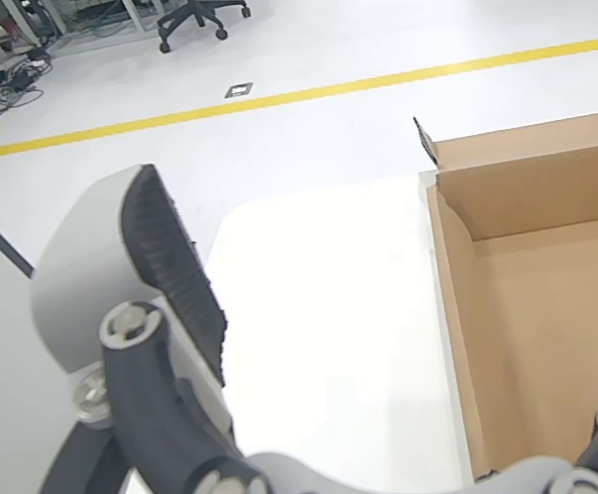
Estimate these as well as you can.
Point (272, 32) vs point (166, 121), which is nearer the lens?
point (166, 121)
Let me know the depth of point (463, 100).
approx. 1.76 metres
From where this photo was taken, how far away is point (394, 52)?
approx. 2.21 metres
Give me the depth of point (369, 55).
approx. 2.26 metres
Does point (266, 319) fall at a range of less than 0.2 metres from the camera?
nope
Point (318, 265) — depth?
approx. 0.43 metres
